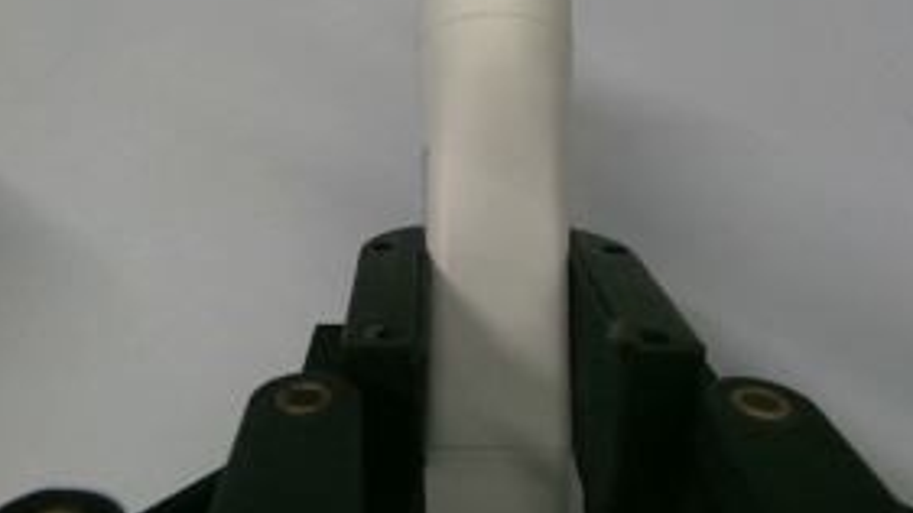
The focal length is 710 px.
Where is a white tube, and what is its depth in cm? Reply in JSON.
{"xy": [495, 212], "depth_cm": 9.3}
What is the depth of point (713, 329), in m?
0.134
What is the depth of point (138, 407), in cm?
14.5
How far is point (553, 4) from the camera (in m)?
0.097
